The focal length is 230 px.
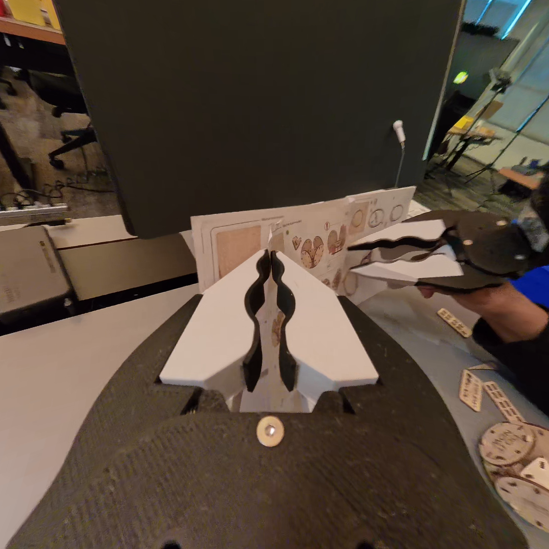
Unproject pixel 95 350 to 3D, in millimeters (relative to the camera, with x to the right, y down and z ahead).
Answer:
(-179, 76, 231)

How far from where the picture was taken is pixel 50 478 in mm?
167

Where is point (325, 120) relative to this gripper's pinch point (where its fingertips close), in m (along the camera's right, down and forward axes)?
(0.049, -0.135, 0.071)

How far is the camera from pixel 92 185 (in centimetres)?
151.8

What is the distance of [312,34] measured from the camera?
0.609 feet

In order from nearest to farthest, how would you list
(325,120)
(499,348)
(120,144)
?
(120,144) → (325,120) → (499,348)

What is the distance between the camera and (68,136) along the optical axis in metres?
1.78

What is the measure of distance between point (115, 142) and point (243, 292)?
11.8cm

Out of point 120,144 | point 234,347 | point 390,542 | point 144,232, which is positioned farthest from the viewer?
point 144,232

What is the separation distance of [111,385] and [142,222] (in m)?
0.12

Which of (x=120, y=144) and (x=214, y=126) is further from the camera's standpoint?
(x=214, y=126)

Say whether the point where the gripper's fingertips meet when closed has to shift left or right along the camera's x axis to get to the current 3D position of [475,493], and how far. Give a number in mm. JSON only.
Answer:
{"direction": "right", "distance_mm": 39}

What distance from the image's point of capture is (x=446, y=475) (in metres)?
0.04

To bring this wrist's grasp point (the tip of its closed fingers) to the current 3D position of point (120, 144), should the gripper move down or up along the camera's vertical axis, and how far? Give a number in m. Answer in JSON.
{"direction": "up", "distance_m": 0.060}

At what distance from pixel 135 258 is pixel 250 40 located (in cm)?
27.8

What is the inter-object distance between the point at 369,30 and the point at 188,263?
1.079ft

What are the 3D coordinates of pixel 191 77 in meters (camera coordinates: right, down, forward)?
(-0.052, -0.124, 0.145)

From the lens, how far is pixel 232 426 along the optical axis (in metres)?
0.05

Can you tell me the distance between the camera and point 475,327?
329 mm

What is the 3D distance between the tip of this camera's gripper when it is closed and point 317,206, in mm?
78

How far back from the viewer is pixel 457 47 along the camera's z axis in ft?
14.20

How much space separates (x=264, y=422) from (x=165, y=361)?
0.118 feet

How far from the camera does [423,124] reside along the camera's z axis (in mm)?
344

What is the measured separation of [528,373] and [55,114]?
89.79 inches

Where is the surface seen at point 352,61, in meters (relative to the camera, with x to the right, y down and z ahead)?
(0.075, -0.204, 0.221)

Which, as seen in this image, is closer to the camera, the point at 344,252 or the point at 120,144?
the point at 120,144

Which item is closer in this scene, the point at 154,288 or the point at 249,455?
the point at 249,455
